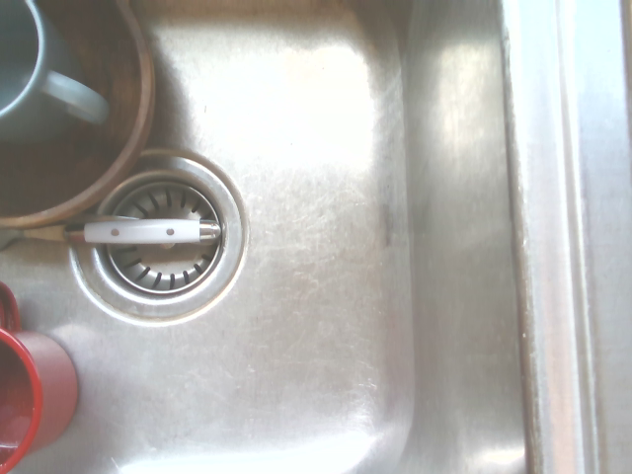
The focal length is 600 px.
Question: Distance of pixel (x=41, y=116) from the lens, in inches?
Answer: Pixel (x=41, y=116) sits about 13.8 in away.

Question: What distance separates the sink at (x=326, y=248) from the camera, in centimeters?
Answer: That's 39.8 cm.

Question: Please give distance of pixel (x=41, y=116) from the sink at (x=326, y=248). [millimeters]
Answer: Roughly 189 mm in a straight line.

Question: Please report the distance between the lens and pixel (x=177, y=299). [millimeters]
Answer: Maybe 397 mm.

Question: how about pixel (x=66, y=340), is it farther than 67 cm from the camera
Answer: no

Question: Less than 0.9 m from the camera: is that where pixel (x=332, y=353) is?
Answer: yes

